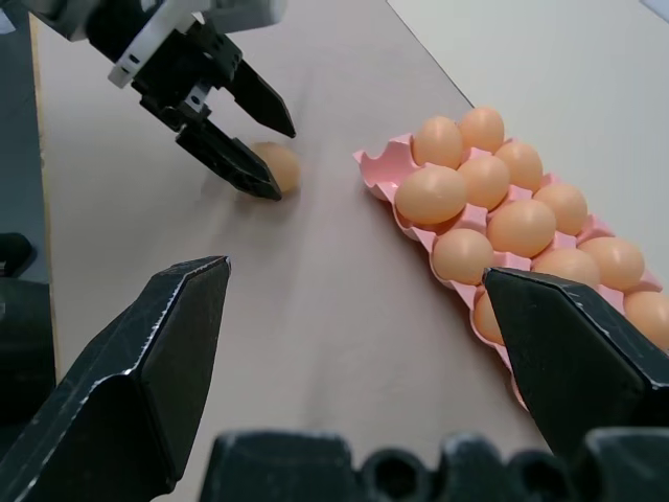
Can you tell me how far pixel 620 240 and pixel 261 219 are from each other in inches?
9.85

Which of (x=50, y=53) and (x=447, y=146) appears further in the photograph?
(x=50, y=53)

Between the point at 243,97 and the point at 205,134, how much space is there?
0.07 m

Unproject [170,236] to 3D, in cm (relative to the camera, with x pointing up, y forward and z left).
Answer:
(0.9, 29.1, 11.1)

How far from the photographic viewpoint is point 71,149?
326 mm

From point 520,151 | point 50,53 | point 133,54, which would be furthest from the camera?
point 50,53

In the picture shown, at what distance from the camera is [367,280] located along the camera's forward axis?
29.1 cm

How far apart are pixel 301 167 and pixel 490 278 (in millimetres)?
257

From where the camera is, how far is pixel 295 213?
1.033 ft

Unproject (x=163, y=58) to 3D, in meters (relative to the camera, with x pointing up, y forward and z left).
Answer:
(0.111, 0.237, 0.095)

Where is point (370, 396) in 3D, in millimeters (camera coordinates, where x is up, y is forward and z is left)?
(-88, 246, -25)

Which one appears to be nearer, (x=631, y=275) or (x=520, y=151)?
(x=631, y=275)

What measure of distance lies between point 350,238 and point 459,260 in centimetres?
8.4

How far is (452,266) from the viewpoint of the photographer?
10.20 inches

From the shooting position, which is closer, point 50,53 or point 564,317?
point 564,317

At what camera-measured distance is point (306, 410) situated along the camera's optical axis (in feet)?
0.78

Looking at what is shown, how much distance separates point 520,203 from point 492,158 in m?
0.04

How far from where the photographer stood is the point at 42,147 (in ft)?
1.07

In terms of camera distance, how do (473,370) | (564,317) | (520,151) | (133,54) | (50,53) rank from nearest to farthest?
(564,317) → (133,54) → (473,370) → (520,151) → (50,53)

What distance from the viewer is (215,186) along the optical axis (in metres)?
0.32

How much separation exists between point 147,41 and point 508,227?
24.5cm

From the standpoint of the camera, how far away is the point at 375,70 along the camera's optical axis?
43.1 cm

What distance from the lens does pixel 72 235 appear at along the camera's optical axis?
0.28m
